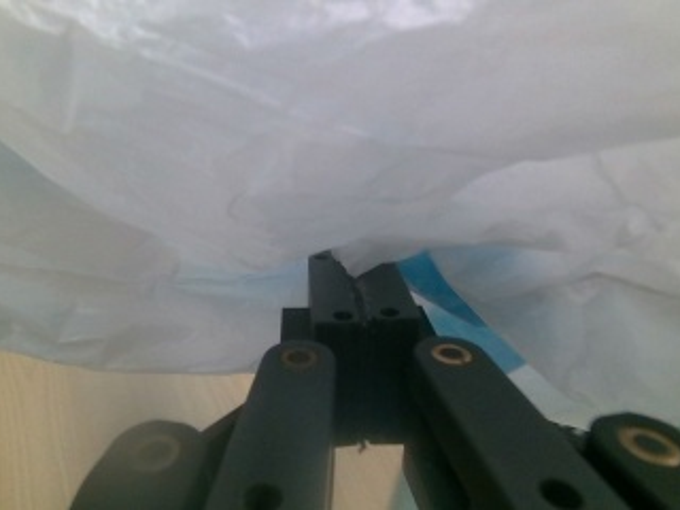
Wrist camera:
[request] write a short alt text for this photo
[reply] close-up of a gripper at a crinkled plastic bag
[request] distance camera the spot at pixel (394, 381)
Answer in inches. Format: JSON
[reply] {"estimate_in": 3.3}
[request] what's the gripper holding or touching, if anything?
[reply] its tips are at a thin, crinkly white plastic bag, and they look to be pinching it.
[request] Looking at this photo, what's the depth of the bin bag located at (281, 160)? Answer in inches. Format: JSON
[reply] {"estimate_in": 3.6}
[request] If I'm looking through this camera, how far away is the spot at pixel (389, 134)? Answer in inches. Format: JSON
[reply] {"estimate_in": 3.5}
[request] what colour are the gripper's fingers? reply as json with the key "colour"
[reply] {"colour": "black"}
